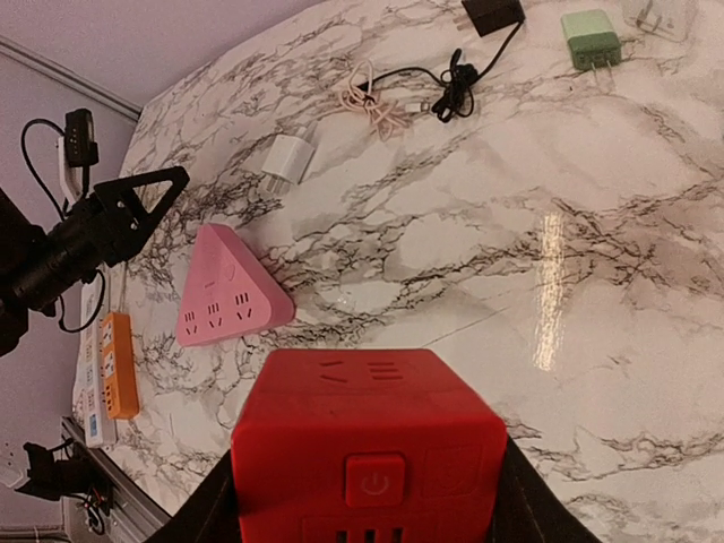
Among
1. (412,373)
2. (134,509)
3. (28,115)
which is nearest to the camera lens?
(412,373)

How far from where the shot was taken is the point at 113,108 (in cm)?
76.0

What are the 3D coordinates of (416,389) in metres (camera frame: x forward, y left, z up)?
(0.092, -0.016, -0.030)

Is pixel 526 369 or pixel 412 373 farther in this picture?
pixel 526 369

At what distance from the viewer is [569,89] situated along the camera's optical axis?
249 millimetres

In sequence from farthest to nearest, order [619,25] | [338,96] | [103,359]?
1. [103,359]
2. [338,96]
3. [619,25]

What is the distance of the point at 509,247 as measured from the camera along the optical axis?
0.830 feet

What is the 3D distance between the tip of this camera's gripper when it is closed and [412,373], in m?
0.029

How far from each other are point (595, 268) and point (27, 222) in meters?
0.454

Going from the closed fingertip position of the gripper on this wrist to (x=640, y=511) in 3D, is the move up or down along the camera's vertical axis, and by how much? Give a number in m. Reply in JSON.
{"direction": "down", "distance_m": 0.095}

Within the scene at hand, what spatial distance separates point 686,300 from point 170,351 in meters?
0.515

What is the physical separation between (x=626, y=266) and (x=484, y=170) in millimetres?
125

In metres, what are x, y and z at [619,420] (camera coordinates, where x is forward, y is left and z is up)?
(0.185, -0.161, -0.091)

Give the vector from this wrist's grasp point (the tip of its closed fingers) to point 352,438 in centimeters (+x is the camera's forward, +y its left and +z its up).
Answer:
(-2.2, 0.1, 1.9)

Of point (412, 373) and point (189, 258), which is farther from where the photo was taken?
point (189, 258)

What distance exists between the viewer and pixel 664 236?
0.633 feet

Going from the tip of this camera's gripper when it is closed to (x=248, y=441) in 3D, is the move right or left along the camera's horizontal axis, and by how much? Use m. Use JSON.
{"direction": "left", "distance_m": 0.022}

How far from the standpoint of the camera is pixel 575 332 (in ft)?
0.706

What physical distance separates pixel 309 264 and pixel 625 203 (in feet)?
0.855

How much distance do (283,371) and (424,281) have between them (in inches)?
7.62

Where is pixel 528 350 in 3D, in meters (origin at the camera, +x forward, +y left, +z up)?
(0.229, -0.113, -0.052)

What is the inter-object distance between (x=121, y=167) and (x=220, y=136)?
0.391 meters

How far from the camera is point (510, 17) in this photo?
0.912 ft

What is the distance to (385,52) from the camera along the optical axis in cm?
36.6

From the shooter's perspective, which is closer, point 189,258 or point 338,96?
point 338,96

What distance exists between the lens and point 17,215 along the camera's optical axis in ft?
0.830

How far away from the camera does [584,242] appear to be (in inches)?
8.81
